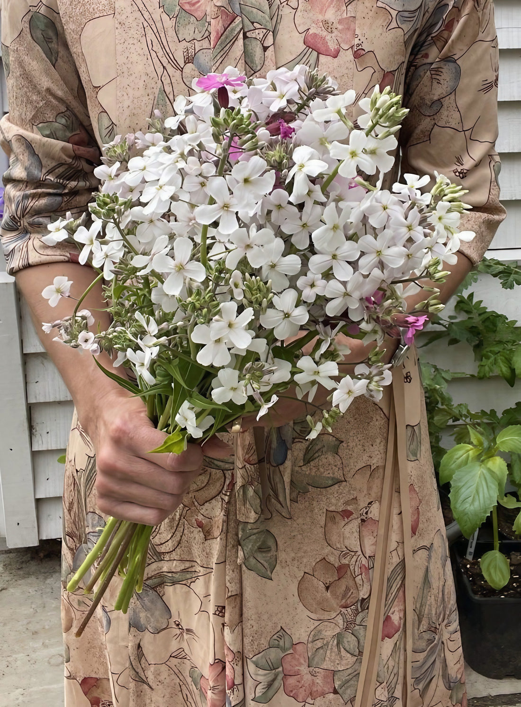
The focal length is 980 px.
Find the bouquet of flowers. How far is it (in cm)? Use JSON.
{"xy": [250, 261], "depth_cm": 69.1}
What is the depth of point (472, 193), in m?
1.002
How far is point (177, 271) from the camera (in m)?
0.700
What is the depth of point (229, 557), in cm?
100.0
